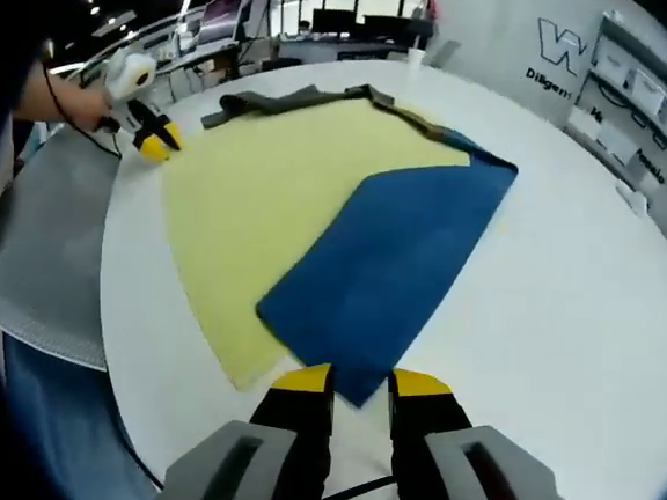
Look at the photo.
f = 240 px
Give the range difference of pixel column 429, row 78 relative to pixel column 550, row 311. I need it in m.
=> around 0.48 m
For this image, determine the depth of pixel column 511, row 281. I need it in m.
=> around 0.16 m
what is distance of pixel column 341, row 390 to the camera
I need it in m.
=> around 0.12 m
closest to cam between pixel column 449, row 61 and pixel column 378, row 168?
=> pixel column 378, row 168
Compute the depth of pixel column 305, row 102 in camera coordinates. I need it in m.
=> around 0.35 m
